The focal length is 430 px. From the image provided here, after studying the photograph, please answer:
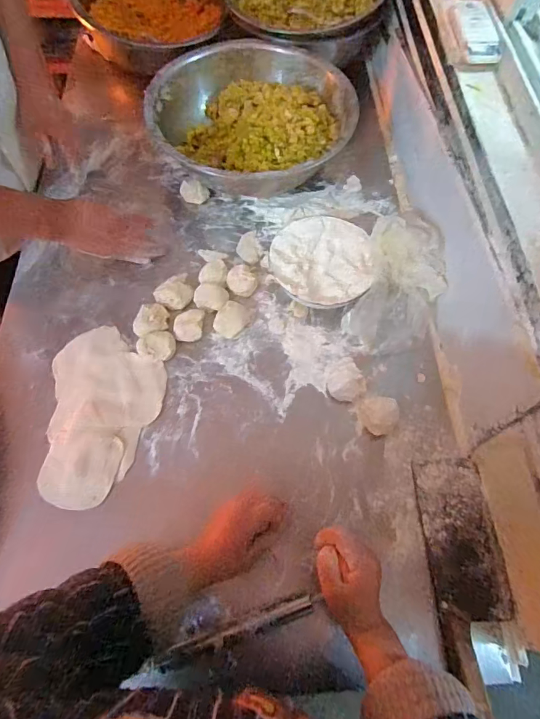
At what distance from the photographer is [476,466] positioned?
2.000 feet

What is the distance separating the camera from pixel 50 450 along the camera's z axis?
1.946ft

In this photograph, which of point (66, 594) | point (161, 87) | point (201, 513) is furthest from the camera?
point (161, 87)

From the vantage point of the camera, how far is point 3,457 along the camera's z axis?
1.948 feet

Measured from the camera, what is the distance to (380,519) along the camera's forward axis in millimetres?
582

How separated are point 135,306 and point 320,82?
593 millimetres

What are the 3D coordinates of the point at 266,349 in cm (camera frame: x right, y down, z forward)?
(-0.6, -1.6, 68.0)

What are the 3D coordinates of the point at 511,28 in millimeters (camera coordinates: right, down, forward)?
(366, -504, 634)

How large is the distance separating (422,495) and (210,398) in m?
0.326

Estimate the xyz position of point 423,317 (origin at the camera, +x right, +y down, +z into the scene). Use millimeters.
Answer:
(245, -69, 684)

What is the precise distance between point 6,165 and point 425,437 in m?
0.817

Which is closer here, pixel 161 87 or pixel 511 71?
pixel 511 71

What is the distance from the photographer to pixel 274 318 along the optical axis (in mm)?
702

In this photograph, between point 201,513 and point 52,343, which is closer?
point 201,513

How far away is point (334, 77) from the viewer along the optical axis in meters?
0.793

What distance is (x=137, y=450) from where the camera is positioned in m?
0.605

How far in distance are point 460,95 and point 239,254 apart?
42.1 cm

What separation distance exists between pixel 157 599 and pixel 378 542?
0.288 metres

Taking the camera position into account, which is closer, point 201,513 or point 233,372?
point 201,513

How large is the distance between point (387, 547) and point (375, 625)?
124 millimetres

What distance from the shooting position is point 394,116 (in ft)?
2.896

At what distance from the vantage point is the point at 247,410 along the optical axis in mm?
638

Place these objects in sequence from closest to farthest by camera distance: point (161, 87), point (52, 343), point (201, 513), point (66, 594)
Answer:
point (66, 594)
point (201, 513)
point (52, 343)
point (161, 87)
